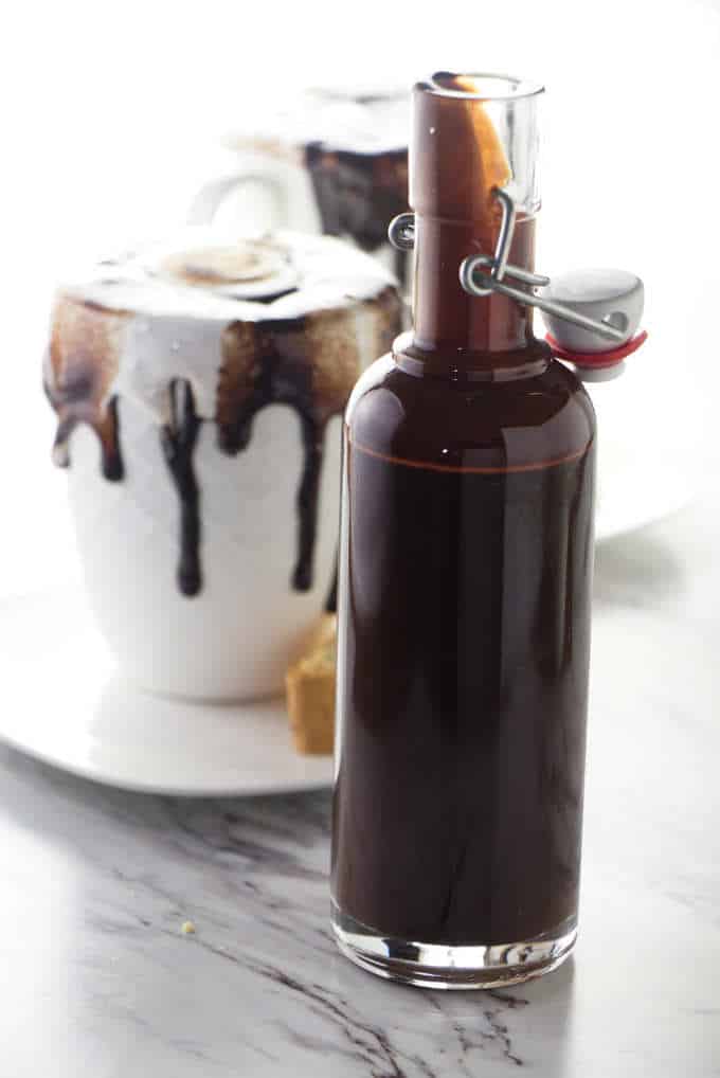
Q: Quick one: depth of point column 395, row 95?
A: 35.1 inches
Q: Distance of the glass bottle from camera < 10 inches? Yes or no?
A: No
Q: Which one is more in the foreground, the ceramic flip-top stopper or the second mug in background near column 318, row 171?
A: The ceramic flip-top stopper
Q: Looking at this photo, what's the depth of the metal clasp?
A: 22.2 inches
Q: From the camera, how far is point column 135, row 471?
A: 27.4 inches
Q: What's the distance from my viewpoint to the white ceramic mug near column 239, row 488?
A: 27.3 inches
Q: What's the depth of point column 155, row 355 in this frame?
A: 26.7 inches
